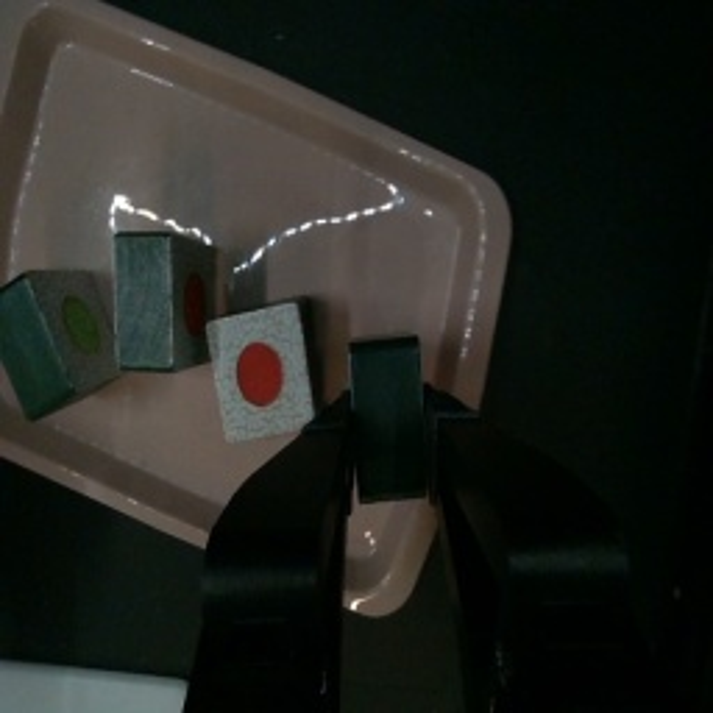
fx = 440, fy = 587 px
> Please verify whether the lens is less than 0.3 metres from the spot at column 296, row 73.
yes
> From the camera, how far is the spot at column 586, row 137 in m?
roughly 0.178 metres
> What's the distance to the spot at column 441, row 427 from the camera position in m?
roughly 0.111 metres
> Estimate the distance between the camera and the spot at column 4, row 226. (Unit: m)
roughly 0.199 metres
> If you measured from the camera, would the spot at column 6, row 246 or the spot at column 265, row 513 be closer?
the spot at column 265, row 513
